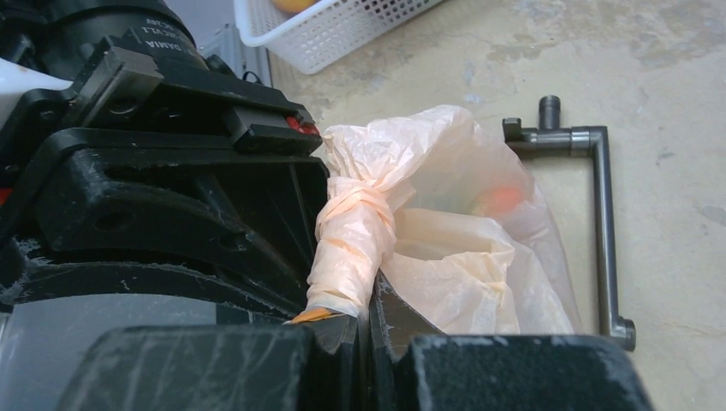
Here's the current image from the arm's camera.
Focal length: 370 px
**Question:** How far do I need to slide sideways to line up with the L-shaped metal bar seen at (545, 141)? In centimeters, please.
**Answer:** right 16.6cm

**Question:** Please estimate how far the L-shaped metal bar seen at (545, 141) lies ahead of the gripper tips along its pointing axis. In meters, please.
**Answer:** about 0.199m

